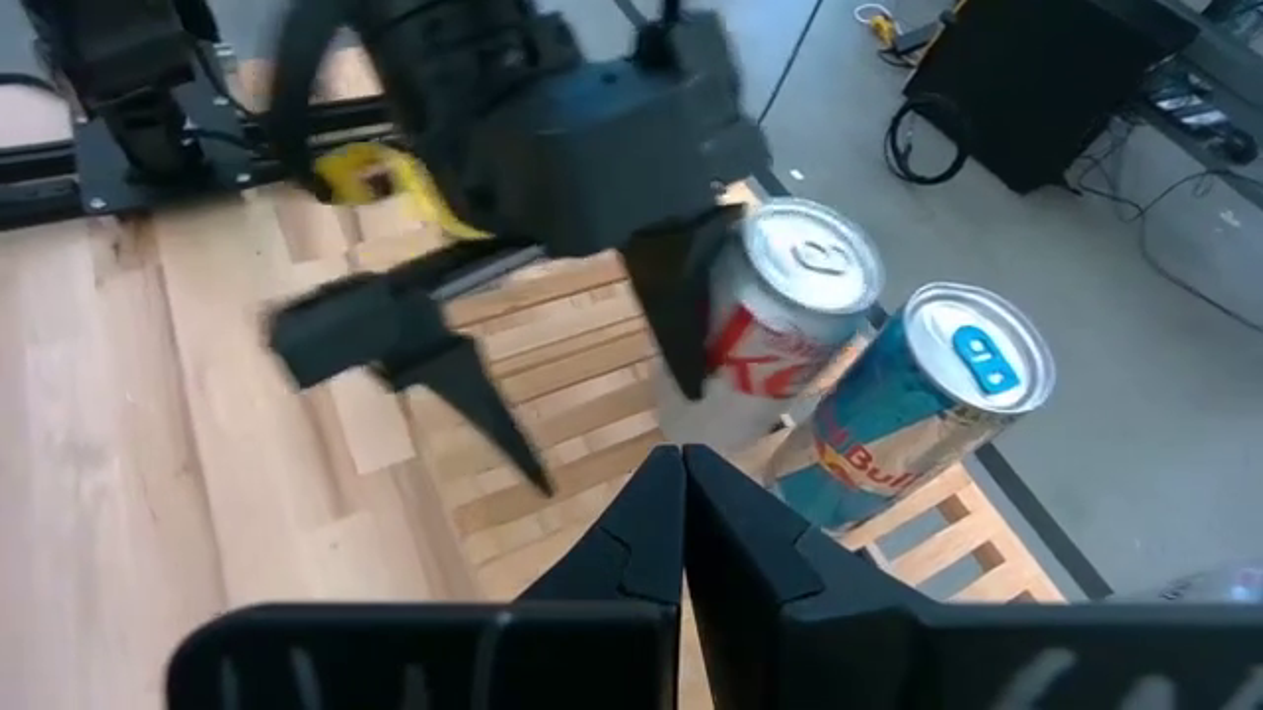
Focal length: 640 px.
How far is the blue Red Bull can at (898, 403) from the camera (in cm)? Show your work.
Physical span ≈ 4.8 cm
Endpoints: (856, 362), (957, 462)
Apparent span = √((957 − 856)² + (462 − 362)²) = 142 px
Depth = focal length × physical span ÷ apparent span = 640 × 4.8 ÷ 142 = 21.6 cm
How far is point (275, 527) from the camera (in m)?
0.42
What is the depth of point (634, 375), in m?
0.34
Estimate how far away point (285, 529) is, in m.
0.42
